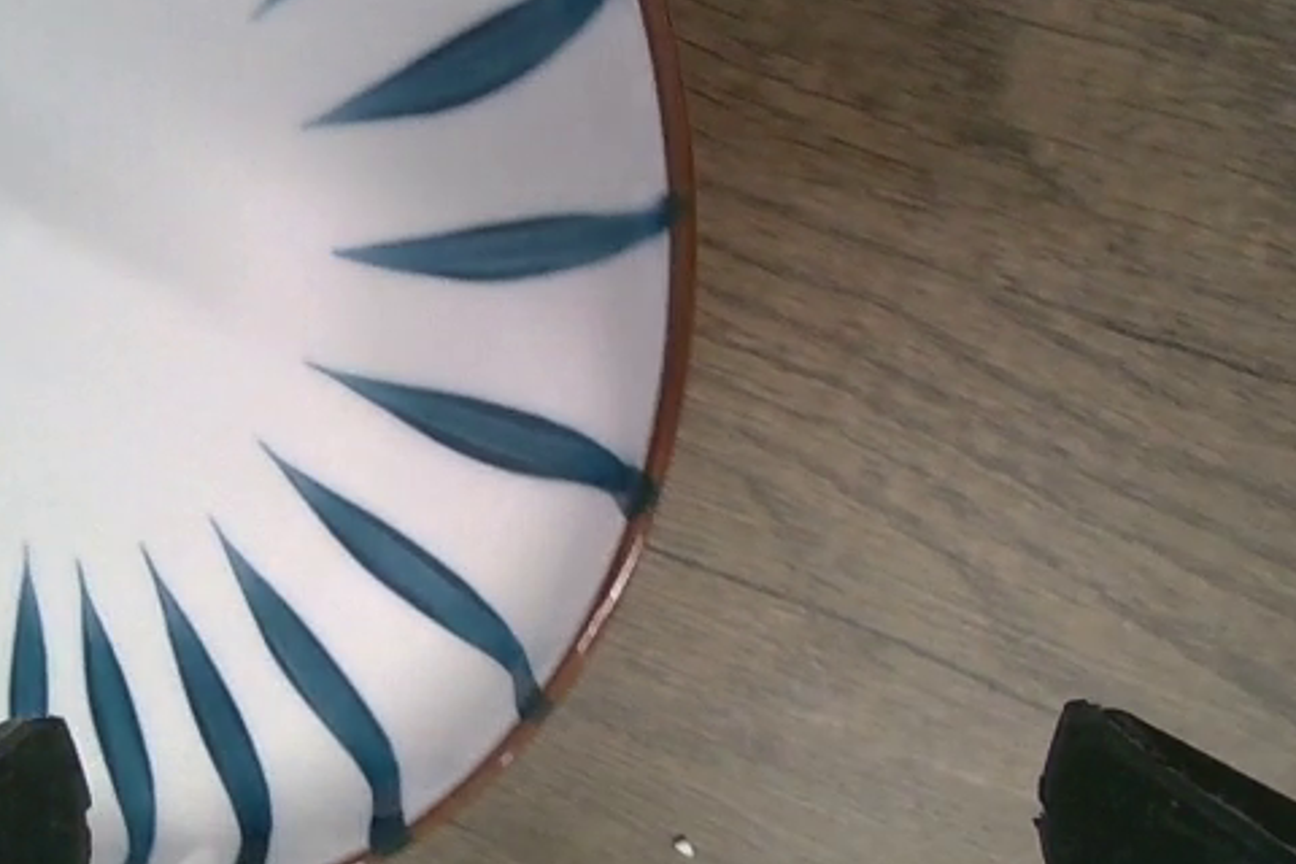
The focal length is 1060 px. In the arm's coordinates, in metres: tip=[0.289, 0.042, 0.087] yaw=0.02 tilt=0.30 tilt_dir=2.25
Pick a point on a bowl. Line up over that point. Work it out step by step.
Bowl: pixel (187, 241)
Where the gripper would land: (620, 605)
Offset right in the image ≈ -0.069 m
Offset up in the image ≈ 0.044 m
Image right, in the arm's axes = (cos(yaw), sin(yaw)) = (cos(0.02), sin(0.02)) = (1.000, 0.020)
Image up, in the arm's axes = (-sin(yaw), cos(yaw)) = (-0.020, 1.000)
Move = offset right × image right + offset up × image up = -0.069 × (1.000, 0.020) + 0.044 × (-0.020, 1.000) = (-0.070, 0.043) m
Goal = tip + move = (0.289, 0.042) + (-0.070, 0.043) = (0.219, 0.085) m
Length of the move = √((-0.070)² + 0.043²) = 0.082 m
Lined up before the move (within 0.02 m)? 0.082 ≥ 0.02, so no
